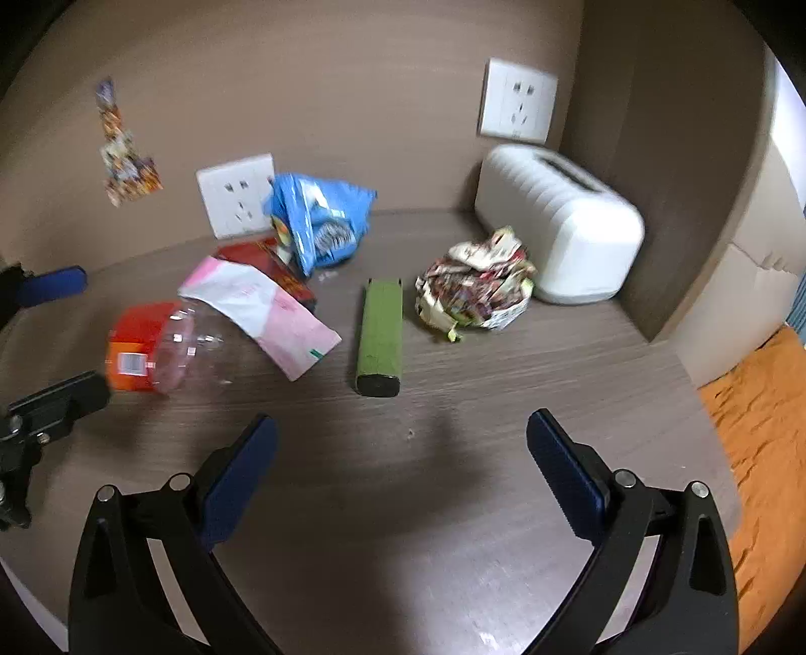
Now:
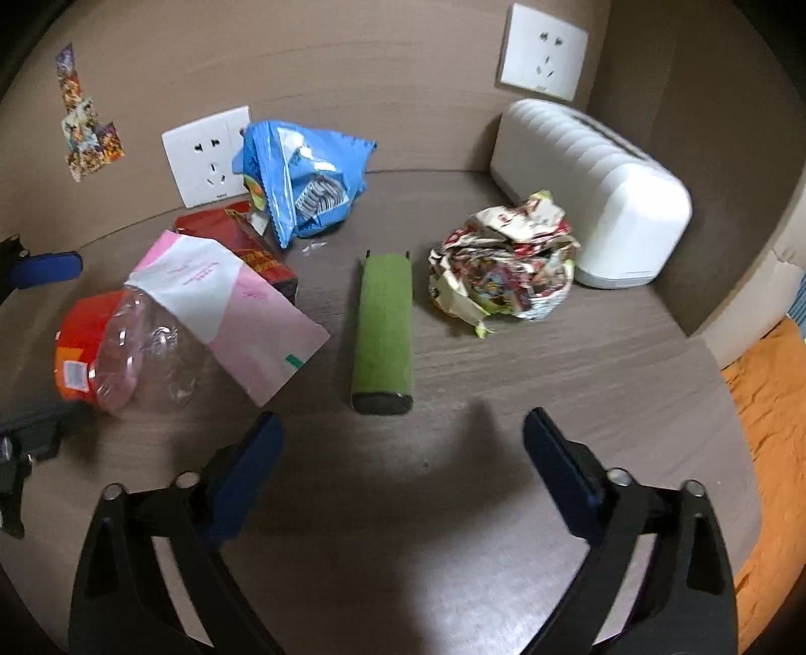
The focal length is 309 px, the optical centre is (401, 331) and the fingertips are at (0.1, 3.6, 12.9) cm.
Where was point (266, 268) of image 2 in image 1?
[294, 290]
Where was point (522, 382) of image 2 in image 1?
[488, 376]
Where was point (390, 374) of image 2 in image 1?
[383, 363]
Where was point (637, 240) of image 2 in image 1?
[592, 261]
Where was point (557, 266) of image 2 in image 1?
[512, 286]
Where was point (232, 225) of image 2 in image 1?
[265, 256]
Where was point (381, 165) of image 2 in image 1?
[382, 207]
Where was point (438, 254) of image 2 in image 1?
[422, 280]
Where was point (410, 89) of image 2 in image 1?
[405, 142]
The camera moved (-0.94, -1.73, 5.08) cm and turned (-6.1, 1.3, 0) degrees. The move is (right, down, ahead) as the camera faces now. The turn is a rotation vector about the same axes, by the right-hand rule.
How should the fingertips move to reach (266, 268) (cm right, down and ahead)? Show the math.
Same point in image 1: (294, 290)
Lens distortion: too large to triangulate
Depth by eye ≈ 14.6 cm
Right of the camera ≈ -6.9 cm
Down from the camera ≈ -3.2 cm
Offset = (right, down, depth) - fingertips = (-6.9, -3.2, 14.6) - (0.1, 3.6, 12.9) = (-7.0, -6.8, 1.7) cm
Is that point where the fingertips would close? no
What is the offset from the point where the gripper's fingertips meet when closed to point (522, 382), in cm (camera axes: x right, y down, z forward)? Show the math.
Same point in image 1: (488, 376)
Lens distortion: too large to triangulate
Depth by eye ≈ 14.8 cm
Right of the camera ≈ 6.2 cm
Down from the camera ≈ 2.6 cm
Offset = (right, down, depth) - fingertips = (6.2, 2.6, 14.8) - (0.1, 3.6, 12.9) = (6.1, -1.0, 1.9) cm
Is that point where the fingertips would close? no
